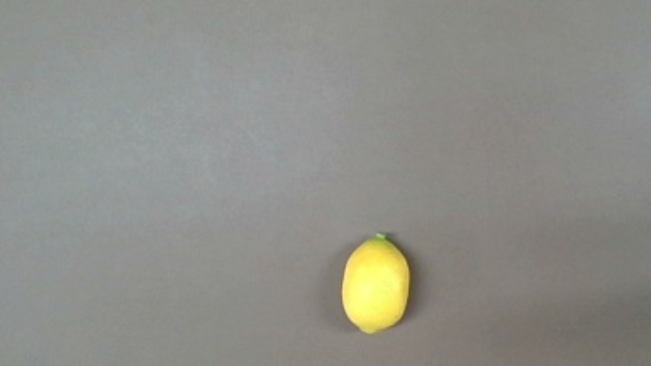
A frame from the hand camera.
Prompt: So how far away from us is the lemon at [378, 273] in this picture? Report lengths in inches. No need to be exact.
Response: Its depth is about 23 in.

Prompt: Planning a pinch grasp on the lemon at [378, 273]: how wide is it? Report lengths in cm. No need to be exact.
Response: Roughly 6 cm.

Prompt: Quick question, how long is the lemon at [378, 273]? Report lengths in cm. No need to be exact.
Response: 9 cm, roughly.

